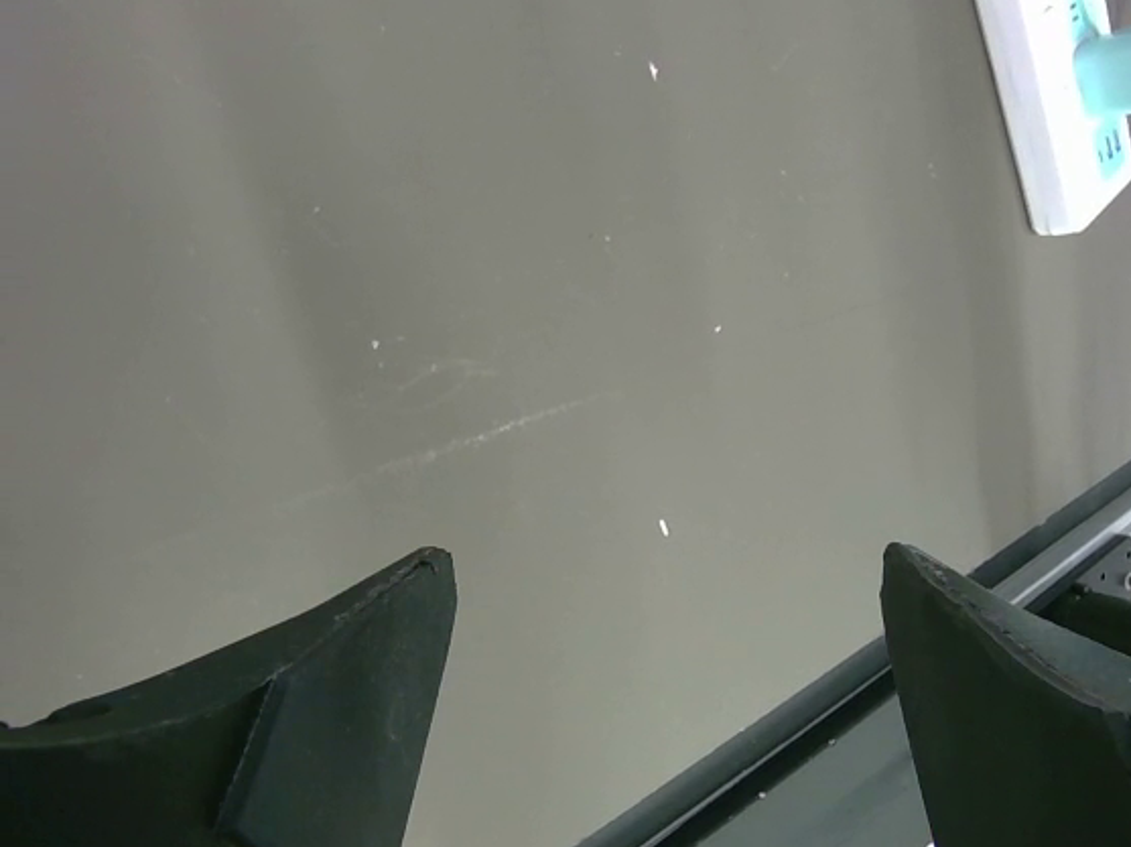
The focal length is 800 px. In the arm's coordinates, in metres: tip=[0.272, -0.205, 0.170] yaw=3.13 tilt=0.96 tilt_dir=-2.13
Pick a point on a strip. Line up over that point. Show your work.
Strip: at (1056, 98)
Going straight down, the gripper lands at: (400, 485)
Gap right in the image ≈ 0.352 m
Gap up in the image ≈ 0.191 m
Image right, in the arm's axes = (cos(yaw), sin(yaw)) = (cos(3.13), sin(3.13)) = (-1.000, 0.012)
Image up, in the arm's axes = (-sin(yaw), cos(yaw)) = (-0.012, -1.000)
Move = gap right × image right + gap up × image up = 0.352 × (-1.000, 0.012) + 0.191 × (-0.012, -1.000) = (-0.354, -0.187) m
Target = tip + move = (0.272, -0.205) + (-0.354, -0.187) = (-0.082, -0.392) m
Distance to move = √((-0.354)² + (-0.187)²) = 0.400 m
Lined up before the move (within 0.02 m)? 0.400 ≥ 0.02, so no
